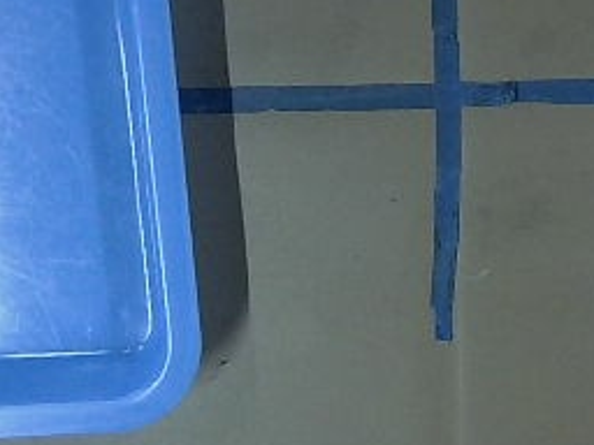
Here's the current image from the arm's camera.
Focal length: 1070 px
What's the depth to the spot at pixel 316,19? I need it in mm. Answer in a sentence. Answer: The spot at pixel 316,19 has a depth from the camera of 414 millimetres.
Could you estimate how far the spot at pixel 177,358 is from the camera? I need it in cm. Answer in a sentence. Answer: In this image, the depth of the spot at pixel 177,358 is roughly 41.8 centimetres.
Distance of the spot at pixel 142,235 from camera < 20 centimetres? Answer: Nope
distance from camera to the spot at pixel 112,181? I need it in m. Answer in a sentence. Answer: The z-distance from the camera to the spot at pixel 112,181 is 0.436 metres.
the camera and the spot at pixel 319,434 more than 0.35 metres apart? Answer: Yep
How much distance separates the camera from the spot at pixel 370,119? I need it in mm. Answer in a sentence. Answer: The camera sees the spot at pixel 370,119 at a depth of 421 millimetres.
